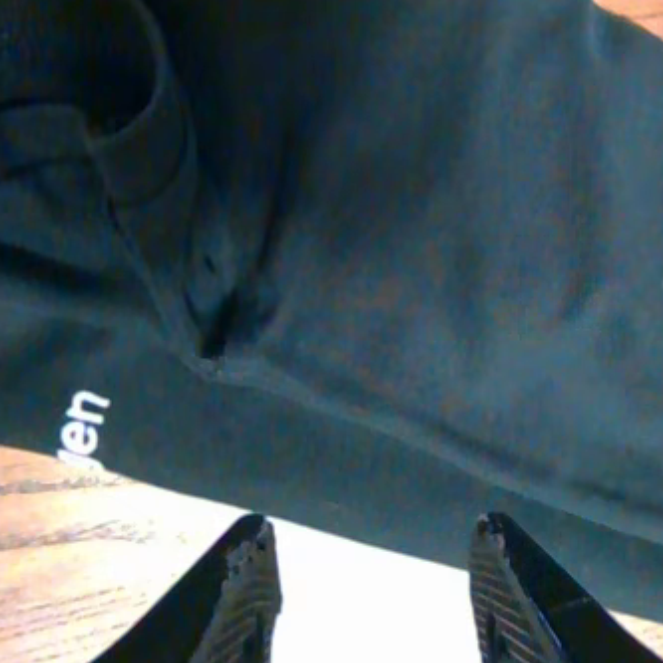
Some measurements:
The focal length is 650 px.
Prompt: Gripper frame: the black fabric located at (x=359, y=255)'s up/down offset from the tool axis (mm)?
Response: 8 mm up

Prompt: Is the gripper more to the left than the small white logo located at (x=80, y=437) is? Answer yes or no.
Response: no

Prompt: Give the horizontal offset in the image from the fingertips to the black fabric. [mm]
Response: 4 mm to the left

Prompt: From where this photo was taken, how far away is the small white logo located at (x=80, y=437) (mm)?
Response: ~171 mm

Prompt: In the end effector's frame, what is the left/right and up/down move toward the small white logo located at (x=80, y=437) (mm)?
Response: 78 mm to the left, 31 mm down

